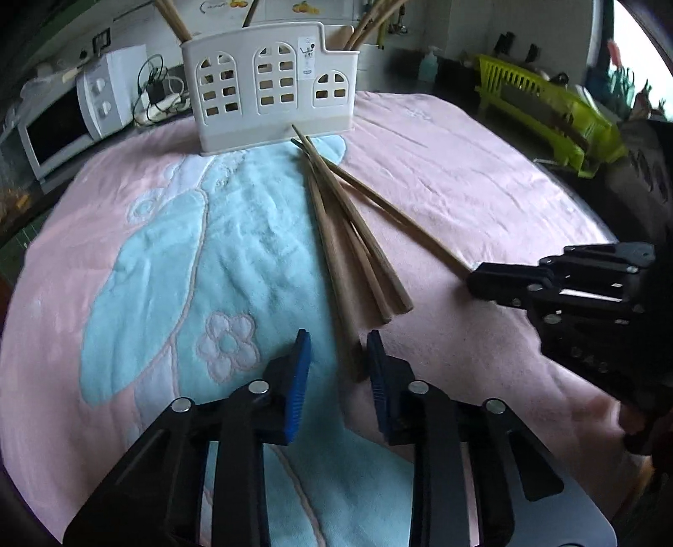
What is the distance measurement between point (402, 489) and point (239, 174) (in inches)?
10.45

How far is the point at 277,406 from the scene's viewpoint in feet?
0.243

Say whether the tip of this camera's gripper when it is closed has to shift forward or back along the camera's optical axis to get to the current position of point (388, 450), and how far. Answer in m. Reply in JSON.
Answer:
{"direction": "back", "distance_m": 0.033}

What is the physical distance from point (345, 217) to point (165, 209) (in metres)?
0.163

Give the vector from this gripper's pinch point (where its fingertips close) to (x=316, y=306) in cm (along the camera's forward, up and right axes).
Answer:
(1.1, 1.6, -1.3)

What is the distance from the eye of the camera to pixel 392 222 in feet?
0.609

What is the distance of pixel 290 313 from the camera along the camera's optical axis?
0.139m

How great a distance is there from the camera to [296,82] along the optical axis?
220mm

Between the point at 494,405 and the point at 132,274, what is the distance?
222 millimetres

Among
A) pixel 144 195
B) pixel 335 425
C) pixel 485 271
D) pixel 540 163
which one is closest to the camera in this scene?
pixel 335 425

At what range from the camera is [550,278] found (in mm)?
113

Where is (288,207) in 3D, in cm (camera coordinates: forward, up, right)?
(19.2, 5.0, -3.9)

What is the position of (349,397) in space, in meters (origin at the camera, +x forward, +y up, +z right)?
(0.113, -0.059, 0.005)

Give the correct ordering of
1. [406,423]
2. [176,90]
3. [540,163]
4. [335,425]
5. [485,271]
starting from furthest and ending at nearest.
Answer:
[176,90] > [540,163] > [485,271] > [335,425] > [406,423]

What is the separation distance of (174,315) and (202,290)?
2.5 cm

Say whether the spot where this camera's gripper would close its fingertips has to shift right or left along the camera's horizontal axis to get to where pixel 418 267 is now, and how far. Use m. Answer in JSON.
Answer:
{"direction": "right", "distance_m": 0.051}

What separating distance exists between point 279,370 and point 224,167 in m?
0.224

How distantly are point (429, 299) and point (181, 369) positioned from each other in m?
0.146

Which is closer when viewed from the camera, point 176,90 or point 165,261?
point 165,261

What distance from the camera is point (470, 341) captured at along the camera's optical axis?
0.429 feet

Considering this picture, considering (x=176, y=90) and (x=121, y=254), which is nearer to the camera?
(x=121, y=254)

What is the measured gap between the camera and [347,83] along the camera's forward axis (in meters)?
0.242

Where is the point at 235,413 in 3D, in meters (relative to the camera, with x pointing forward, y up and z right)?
(0.064, -0.042, -0.031)

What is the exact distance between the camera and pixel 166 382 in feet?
0.353

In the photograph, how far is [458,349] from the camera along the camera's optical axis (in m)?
0.128

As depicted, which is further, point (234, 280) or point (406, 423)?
point (234, 280)

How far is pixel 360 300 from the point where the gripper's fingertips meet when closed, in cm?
2.7
